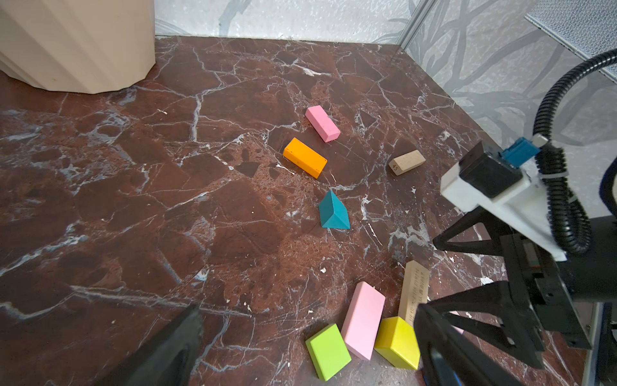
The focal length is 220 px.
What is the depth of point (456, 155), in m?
0.473
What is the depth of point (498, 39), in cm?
56.8
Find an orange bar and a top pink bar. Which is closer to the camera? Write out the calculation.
Orange bar: pixel (299, 153), depth ≈ 29.8 cm
Top pink bar: pixel (328, 132), depth ≈ 34.3 cm
Depths: 29.8 < 34.3
Closer to the camera: orange bar
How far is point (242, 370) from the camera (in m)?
0.179
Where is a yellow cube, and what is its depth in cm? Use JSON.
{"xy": [397, 347], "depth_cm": 19.9}
